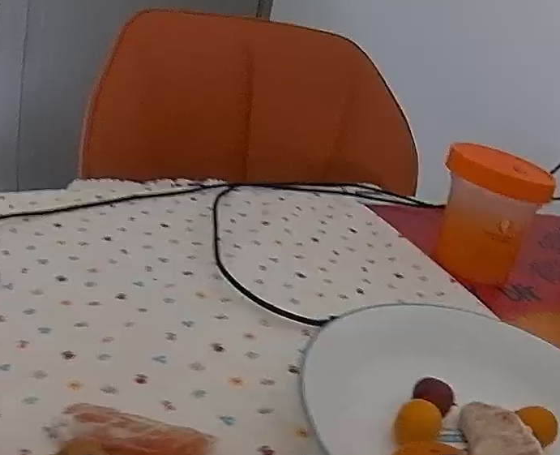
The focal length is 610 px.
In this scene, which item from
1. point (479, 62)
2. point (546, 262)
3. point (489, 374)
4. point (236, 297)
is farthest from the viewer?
point (479, 62)

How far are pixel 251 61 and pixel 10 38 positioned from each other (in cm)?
99.9

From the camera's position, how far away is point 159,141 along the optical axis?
0.735 m

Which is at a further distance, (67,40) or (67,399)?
(67,40)

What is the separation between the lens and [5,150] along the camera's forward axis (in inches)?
63.45

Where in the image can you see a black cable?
[217, 259]

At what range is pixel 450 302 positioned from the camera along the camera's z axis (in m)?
0.460

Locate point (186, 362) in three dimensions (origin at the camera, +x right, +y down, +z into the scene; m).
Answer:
(-0.053, 0.075, 0.331)

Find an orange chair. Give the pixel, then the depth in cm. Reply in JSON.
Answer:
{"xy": [250, 105], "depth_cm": 83.5}

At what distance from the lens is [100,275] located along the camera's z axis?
404 millimetres

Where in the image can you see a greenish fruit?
(75, 453)

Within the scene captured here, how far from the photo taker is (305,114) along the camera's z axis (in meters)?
0.856

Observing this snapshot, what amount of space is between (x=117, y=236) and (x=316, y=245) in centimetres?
16.7

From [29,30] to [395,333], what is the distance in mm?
1515

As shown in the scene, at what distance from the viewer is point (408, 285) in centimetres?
48.2

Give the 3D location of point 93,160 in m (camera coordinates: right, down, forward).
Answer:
(-0.211, -0.081, 0.666)

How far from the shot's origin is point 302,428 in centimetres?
29.8

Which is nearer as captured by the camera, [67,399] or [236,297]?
[67,399]

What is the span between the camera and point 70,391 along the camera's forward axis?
28.8 cm

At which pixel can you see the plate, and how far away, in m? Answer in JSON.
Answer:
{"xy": [339, 348], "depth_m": 0.317}

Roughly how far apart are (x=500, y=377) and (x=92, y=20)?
1558 millimetres
